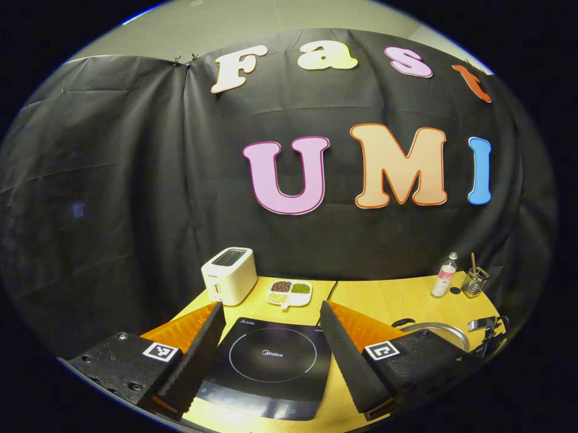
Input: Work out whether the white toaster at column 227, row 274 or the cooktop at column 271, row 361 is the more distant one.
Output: The white toaster.
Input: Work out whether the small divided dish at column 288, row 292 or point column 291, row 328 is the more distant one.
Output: The small divided dish at column 288, row 292.
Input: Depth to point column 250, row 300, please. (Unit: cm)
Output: 59.6 cm.
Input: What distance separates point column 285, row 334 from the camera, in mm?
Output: 392 mm.
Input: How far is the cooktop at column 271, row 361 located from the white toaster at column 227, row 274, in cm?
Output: 31.6 cm.
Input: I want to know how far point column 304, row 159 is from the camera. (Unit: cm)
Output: 58.2 cm.
